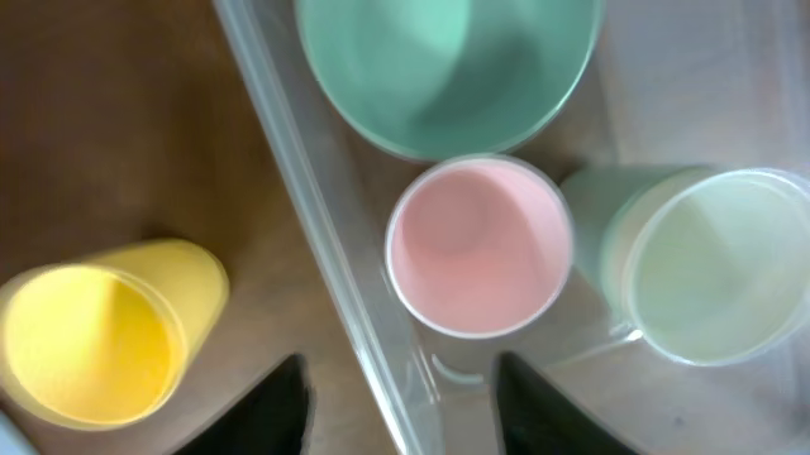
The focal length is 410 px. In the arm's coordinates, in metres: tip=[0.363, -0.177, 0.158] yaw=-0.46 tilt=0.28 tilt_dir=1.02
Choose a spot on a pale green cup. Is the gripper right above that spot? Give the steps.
Pale green cup: pixel (692, 233)
Going straight down, the gripper lands at: (399, 234)
Offset right in the image ≈ 0.112 m
Offset up in the image ≈ 0.021 m
Image right, in the arm's axes = (cos(yaw), sin(yaw)) = (cos(-0.46), sin(-0.46)) = (0.896, -0.444)
Image up, in the arm's axes = (-sin(yaw), cos(yaw)) = (0.444, 0.896)
Move = offset right * image right + offset up * image up = 0.112 * (0.896, -0.444) + 0.021 * (0.444, 0.896) = (0.110, -0.031) m
Goal = tip + move = (0.363, -0.177) + (0.110, -0.031) = (0.473, -0.208) m
Length of the move = sqrt(0.110^2 + (-0.031)^2) = 0.114 m
Lined up (within 0.02 m)? 0.114 >= 0.02, so no
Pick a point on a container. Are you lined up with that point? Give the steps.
Container: pixel (690, 96)
Going straight down, the gripper lands at: (399, 234)
Offset right in the image ≈ 0.176 m
Offset up in the image ≈ 0.087 m
Image right, in the arm's axes = (cos(yaw), sin(yaw)) = (cos(-0.46), sin(-0.46)) = (0.896, -0.444)
Image up, in the arm's axes = (-sin(yaw), cos(yaw)) = (0.444, 0.896)
Move = offset right * image right + offset up * image up = 0.176 * (0.896, -0.444) + 0.087 * (0.444, 0.896) = (0.196, 0.000) m
Goal = tip + move = (0.363, -0.177) + (0.196, 0.000) = (0.559, -0.177) m
Length of the move = sqrt(0.196^2 + 0.000^2) = 0.196 m
Lined up (within 0.02 m)? 0.196 >= 0.02, so no
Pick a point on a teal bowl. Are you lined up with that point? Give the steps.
Teal bowl: pixel (448, 75)
Going straight down, the gripper lands at: (399, 234)
Offset right in the image ≈ 0.025 m
Offset up in the image ≈ 0.092 m
Image right, in the arm's axes = (cos(yaw), sin(yaw)) = (cos(-0.46), sin(-0.46)) = (0.896, -0.444)
Image up, in the arm's axes = (-sin(yaw), cos(yaw)) = (0.444, 0.896)
Move = offset right * image right + offset up * image up = 0.025 * (0.896, -0.444) + 0.092 * (0.444, 0.896) = (0.063, 0.071) m
Goal = tip + move = (0.363, -0.177) + (0.063, 0.071) = (0.426, -0.106) m
Length of the move = sqrt(0.063^2 + 0.071^2) = 0.095 m
Lined up (within 0.02 m)? 0.095 >= 0.02, so no
